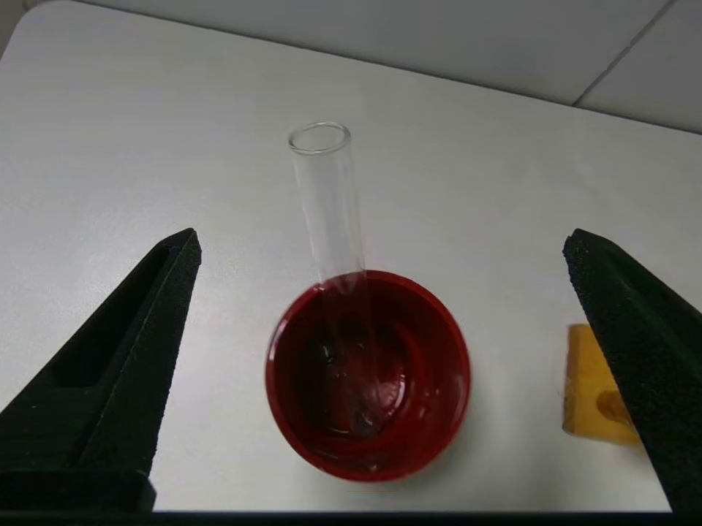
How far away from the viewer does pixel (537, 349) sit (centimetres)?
29.1
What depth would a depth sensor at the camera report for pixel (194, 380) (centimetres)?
26.6
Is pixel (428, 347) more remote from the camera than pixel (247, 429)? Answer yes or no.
no
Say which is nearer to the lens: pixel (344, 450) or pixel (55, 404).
pixel (55, 404)
